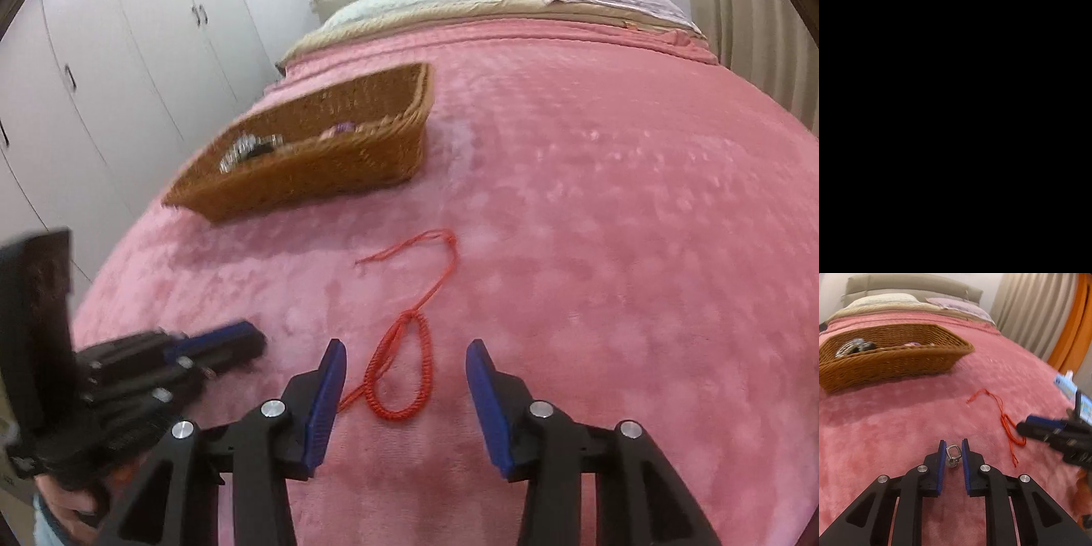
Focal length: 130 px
the spot at (939, 446) depth from viewpoint	11.0 cm
how much farther the spot at (963, 395) is than the spot at (1002, 439)	4.2 cm
Distance (the spot at (853, 424), the brown wicker basket at (896, 363))	9.8 cm
the brown wicker basket at (896, 363) camera distance	15.6 cm
the spot at (894, 400) depth (from camera)	15.5 cm
3D distance between the spot at (1055, 376) and the spot at (1002, 439)	79.8 cm
